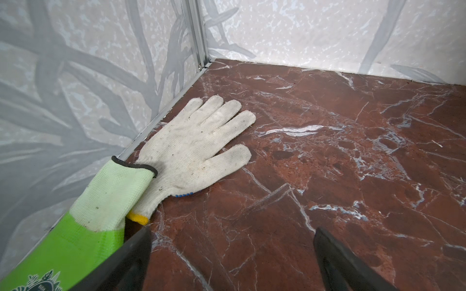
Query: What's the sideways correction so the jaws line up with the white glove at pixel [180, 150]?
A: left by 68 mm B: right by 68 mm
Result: A
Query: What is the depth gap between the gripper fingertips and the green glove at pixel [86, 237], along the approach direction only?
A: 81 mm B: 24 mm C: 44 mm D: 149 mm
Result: C
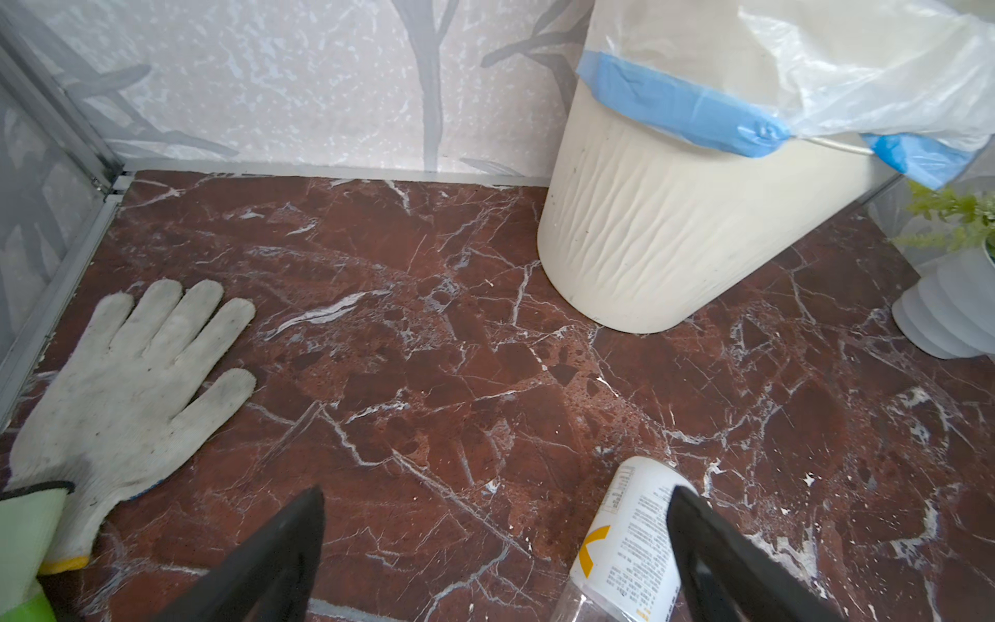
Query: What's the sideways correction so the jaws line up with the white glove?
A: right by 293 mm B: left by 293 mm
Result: B
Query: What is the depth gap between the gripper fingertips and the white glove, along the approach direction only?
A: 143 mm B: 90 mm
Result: A
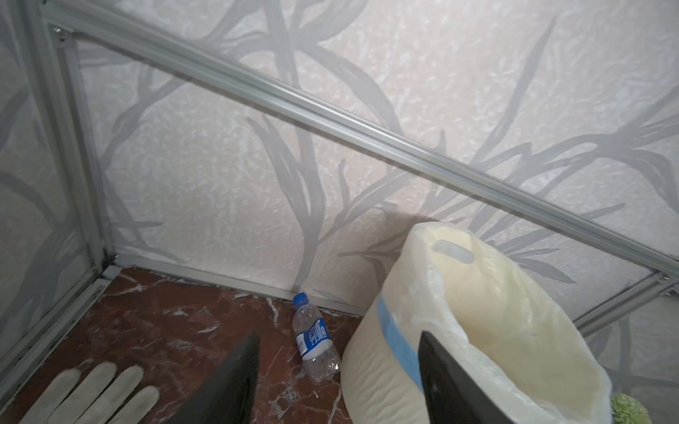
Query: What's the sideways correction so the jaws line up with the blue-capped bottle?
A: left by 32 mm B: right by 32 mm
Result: A
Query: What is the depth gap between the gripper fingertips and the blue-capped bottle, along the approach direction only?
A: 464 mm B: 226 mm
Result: B
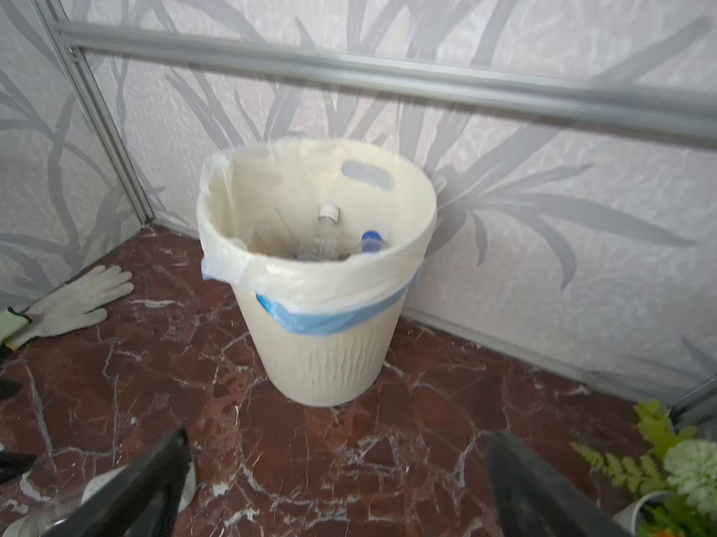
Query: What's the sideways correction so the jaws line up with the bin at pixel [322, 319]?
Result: Left by 7 mm.
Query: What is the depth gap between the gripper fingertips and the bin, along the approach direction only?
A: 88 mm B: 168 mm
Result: B
